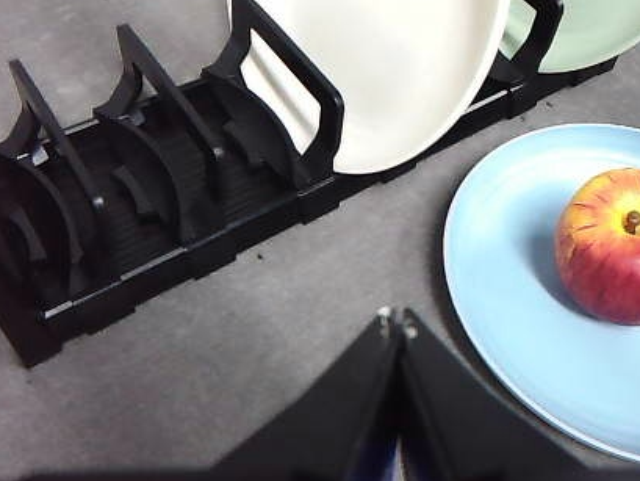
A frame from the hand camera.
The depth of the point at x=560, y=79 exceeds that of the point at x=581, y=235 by 125 millimeters.
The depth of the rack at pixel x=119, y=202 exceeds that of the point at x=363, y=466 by 297 millimeters.
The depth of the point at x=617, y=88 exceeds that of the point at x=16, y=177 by 79 millimeters.
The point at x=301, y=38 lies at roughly 418 millimeters from the camera.
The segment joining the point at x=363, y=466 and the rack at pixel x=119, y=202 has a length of 321 millimeters.
